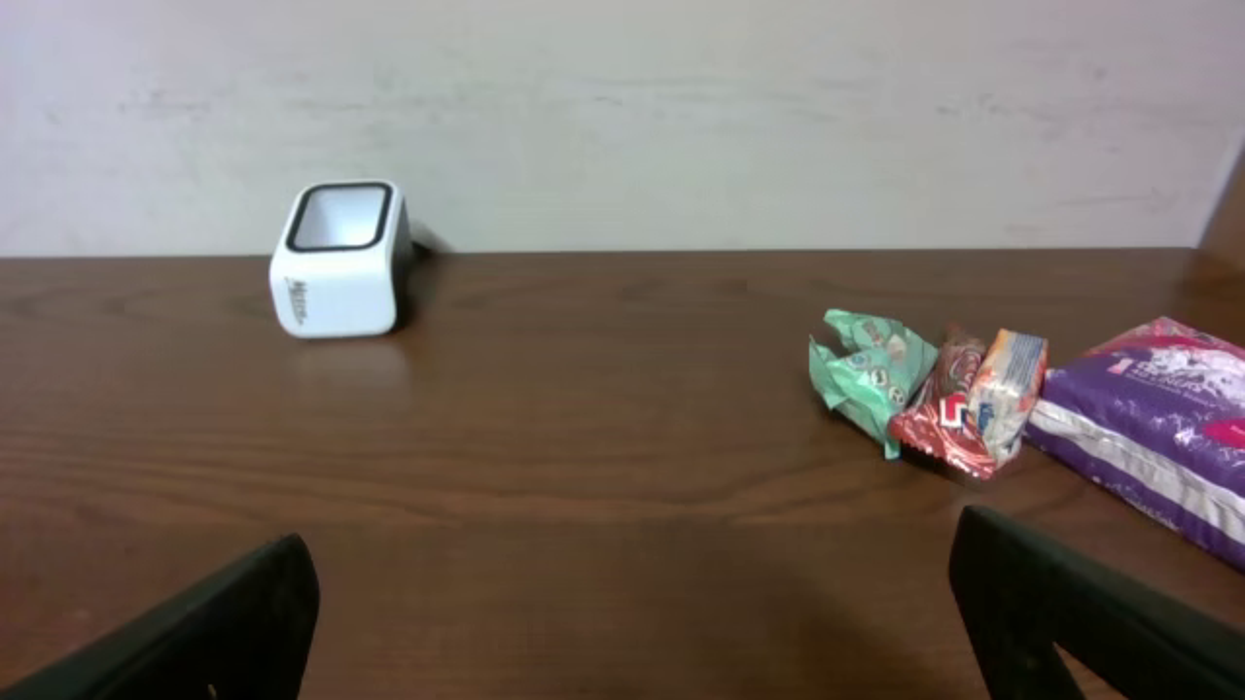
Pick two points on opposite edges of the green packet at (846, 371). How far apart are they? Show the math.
True span ≈ 5.9 cm
Endpoints: (809, 357), (909, 396)
Span in the image = √((909 − 809)² + (396 − 357)²) = 107 px
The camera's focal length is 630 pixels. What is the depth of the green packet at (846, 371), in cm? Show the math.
Depth = focal length × true span / span in the image = 630 × 5.9 / 107 = 34.7 cm
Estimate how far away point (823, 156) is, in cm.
55.8
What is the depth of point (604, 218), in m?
0.593
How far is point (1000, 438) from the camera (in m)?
0.335
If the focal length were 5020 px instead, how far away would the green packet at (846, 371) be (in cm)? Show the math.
Depth = focal length × true span / span in the image = 5020 × 5.9 / 107 = 276.8 cm
